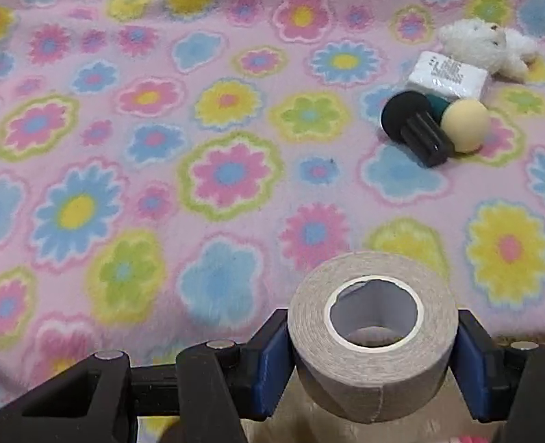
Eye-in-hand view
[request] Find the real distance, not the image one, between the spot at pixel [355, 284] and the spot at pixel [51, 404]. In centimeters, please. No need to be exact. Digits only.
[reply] 9
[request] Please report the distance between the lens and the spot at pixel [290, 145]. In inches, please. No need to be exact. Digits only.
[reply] 14
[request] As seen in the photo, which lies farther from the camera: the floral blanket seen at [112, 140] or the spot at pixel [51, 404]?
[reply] floral blanket seen at [112, 140]
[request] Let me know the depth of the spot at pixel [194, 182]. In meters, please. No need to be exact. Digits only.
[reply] 0.33
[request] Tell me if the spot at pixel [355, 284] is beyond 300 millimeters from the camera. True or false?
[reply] false
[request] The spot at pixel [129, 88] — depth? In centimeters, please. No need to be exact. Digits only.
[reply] 41
